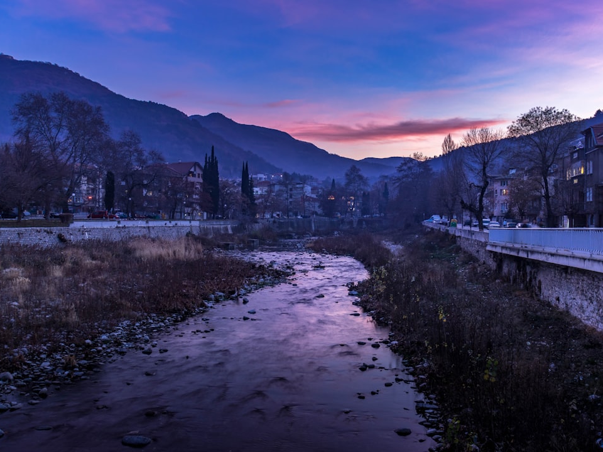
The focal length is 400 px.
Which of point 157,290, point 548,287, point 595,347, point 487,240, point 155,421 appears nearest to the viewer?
point 155,421

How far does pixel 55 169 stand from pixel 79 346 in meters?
36.5

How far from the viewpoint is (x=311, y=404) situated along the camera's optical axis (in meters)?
9.93

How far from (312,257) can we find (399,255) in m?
10.1

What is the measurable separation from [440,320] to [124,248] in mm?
28843

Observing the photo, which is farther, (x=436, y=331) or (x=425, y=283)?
(x=425, y=283)

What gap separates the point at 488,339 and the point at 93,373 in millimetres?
11123

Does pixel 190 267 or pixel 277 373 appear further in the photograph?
pixel 190 267

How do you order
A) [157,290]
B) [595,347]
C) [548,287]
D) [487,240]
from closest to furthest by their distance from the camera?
[595,347] → [548,287] → [157,290] → [487,240]

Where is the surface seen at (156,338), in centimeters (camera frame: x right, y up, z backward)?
(-534, -415, -1497)

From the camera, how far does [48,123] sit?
5360 cm

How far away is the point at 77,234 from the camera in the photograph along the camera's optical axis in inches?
1374

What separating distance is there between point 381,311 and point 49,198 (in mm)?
38054

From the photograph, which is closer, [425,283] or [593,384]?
[593,384]

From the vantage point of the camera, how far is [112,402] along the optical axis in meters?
9.76

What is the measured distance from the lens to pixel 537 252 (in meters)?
16.7

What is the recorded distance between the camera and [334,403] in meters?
9.90

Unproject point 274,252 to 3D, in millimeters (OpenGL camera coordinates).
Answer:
(-3304, -3344, -50460)

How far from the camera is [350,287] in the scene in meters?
25.8

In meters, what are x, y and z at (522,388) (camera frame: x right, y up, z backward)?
(4.65, -3.42, -8.40)

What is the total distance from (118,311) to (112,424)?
8.90 meters

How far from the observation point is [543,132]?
3313 cm

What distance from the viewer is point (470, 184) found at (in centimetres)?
4153
